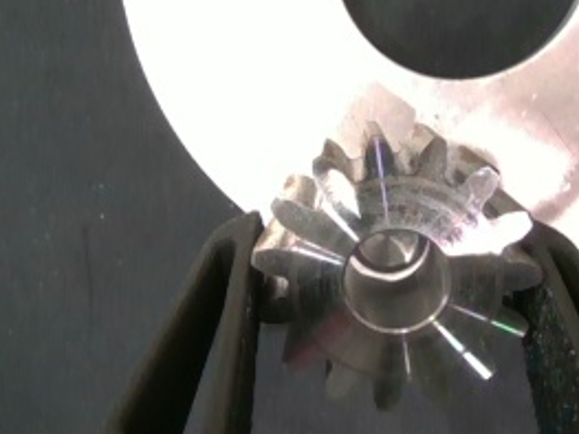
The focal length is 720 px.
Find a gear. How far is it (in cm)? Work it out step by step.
Position in the image: (386, 254)
Opposite edges: (275, 306), (529, 218)
Size in the image = sqrt((529 - 275)**2 + (306 - 218)**2) = 269 px
Physical size ~ 4.1 cm
Distance from the camera = focal length * physical size / size in the image = 720 * 4.1 / 269 = 11.0 cm
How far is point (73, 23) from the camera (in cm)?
15.2
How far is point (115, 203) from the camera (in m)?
0.162
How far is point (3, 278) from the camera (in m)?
0.169
